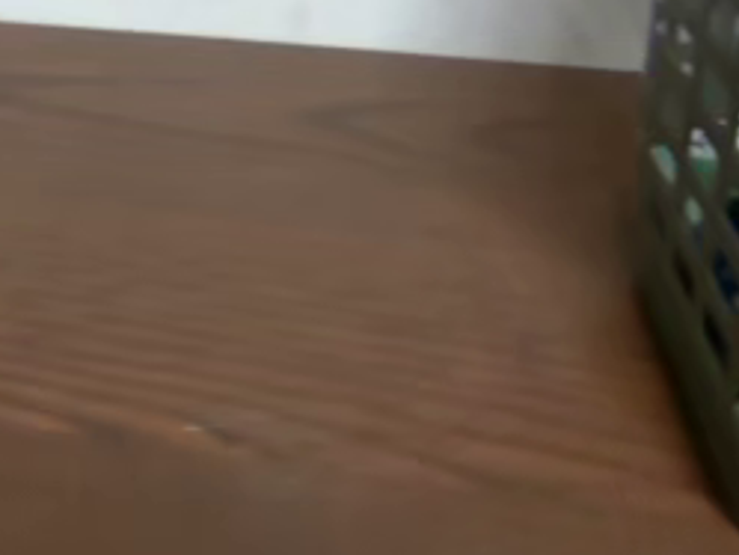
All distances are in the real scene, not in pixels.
- measured distance pixel 238,449 to pixel 232,277: 3.8 inches
- depth order pixel 114,437 vs pixel 547,357 - farther: Pixel 547,357
- est. distance pixel 96,393 to pixel 547,357: 6.8 inches
